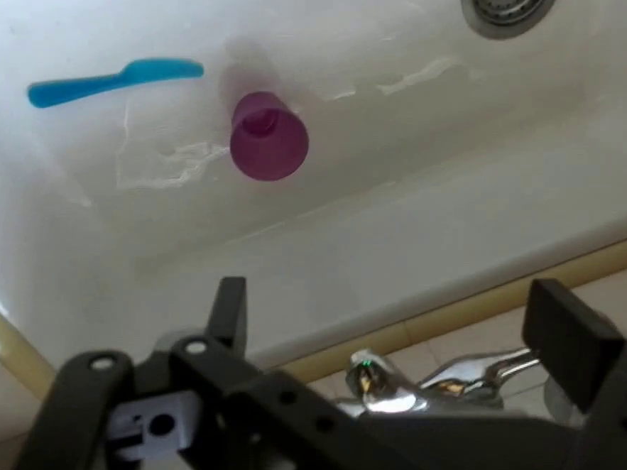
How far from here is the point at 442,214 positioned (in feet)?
2.020

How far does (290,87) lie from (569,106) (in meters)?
0.343

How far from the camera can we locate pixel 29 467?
0.078 metres

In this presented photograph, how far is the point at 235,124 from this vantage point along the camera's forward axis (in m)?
0.519

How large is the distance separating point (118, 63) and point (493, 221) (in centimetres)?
43.0

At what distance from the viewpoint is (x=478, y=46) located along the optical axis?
22.80 inches

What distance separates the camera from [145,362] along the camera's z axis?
11.6 cm

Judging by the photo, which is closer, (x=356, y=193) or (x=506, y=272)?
(x=506, y=272)

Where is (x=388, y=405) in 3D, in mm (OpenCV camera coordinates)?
(40, 91, 280)

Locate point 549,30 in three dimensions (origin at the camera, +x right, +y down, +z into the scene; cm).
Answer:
(25.6, -22.4, 58.7)

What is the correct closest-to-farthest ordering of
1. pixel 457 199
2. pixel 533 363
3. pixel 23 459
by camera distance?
1. pixel 23 459
2. pixel 533 363
3. pixel 457 199

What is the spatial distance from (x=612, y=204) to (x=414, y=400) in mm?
411

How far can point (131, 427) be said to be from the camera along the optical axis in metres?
0.108

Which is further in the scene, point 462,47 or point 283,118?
point 462,47

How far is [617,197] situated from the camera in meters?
0.581

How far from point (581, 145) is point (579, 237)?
0.150 metres

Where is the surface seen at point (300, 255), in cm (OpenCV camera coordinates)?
(-1.6, 2.4, 62.6)

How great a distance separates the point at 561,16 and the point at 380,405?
0.502 metres

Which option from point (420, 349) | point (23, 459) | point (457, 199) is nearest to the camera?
point (23, 459)

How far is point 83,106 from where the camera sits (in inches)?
20.41

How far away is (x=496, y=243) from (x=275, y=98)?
0.282 metres

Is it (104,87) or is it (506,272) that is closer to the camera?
(104,87)

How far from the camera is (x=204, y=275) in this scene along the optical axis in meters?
0.637
